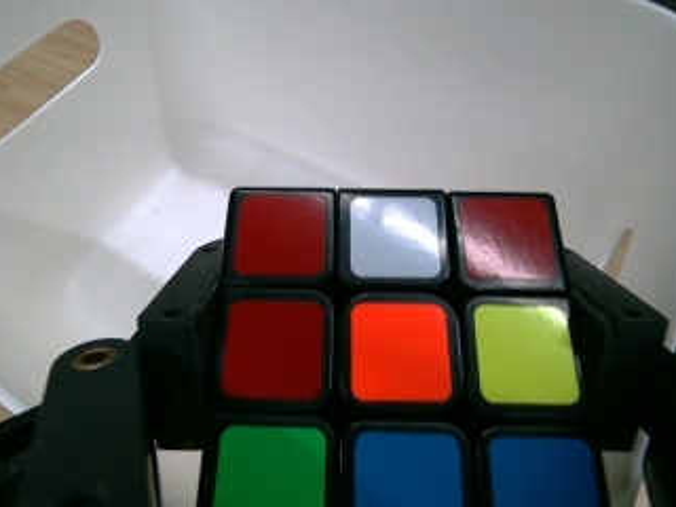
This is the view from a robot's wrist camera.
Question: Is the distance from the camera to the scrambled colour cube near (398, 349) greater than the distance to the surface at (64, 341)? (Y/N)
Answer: N

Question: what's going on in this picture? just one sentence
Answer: a black gripper has its jaws on either side of a scrambled colour puzzle cube, with a white container behind it.

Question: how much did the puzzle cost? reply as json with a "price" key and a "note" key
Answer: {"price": null, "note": "can't tell the price from a photo"}

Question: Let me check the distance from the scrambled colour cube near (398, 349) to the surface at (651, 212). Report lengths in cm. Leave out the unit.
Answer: 10.8

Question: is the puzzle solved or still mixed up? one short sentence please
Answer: it's still mixed up.

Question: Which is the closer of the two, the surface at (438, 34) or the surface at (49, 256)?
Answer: surface at (438, 34)

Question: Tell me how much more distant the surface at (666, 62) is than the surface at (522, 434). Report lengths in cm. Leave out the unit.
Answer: 7.0

